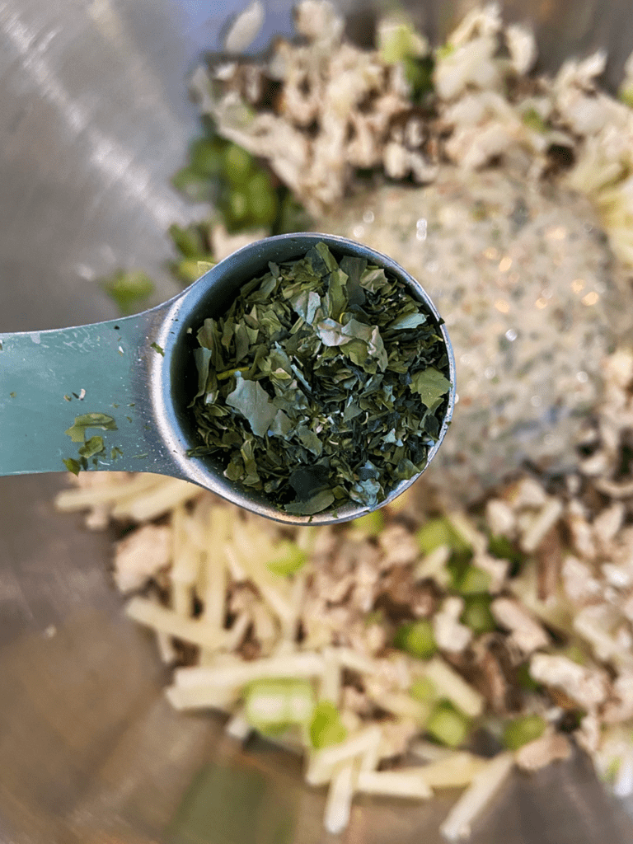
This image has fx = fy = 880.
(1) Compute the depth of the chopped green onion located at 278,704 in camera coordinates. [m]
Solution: About 0.138m.
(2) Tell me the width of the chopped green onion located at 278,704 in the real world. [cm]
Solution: About 0.8cm.
